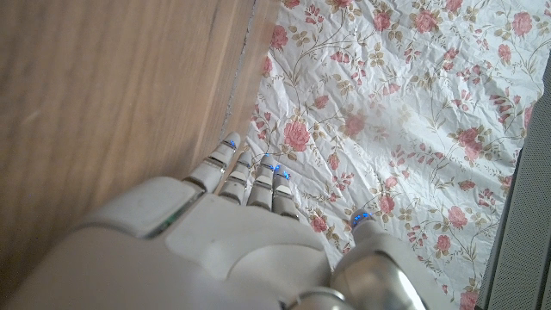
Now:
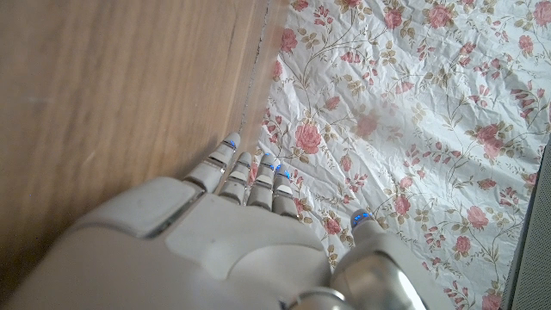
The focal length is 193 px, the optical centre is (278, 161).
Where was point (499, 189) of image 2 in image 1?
[478, 190]
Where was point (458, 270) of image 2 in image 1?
[439, 268]
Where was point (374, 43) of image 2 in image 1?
[363, 44]
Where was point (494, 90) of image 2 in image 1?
[475, 95]
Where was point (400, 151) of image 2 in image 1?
[386, 151]
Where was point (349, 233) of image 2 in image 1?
[336, 232]
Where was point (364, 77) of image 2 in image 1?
[353, 77]
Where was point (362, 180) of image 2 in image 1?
[348, 178]
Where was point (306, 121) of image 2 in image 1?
[295, 119]
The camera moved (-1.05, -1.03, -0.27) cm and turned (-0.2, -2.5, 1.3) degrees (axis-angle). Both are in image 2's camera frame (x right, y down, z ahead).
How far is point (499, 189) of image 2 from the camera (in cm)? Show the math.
In image 1: (478, 190)
Lens distortion: small
Without the rotation = (478, 190) rotated by (0.2, 2.5, -1.3) degrees = (497, 186)
Disparity in y = 186 − 189 = -3 px, too small to triangulate
Depth ≈ 56.6 cm
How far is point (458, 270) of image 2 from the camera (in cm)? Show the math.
In image 1: (439, 268)
Lens distortion: small, but non-square pixels can throw off triangulation
Depth ≈ 57.2 cm
